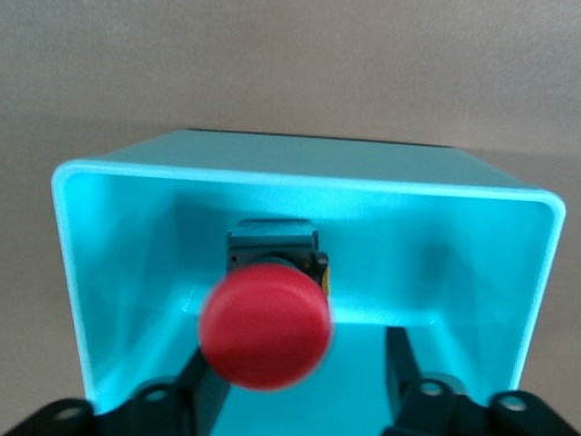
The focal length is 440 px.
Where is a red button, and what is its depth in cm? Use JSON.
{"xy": [265, 331], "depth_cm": 14.1}
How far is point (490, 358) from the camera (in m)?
0.161
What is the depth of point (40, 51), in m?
0.176
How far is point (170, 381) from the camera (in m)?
0.121
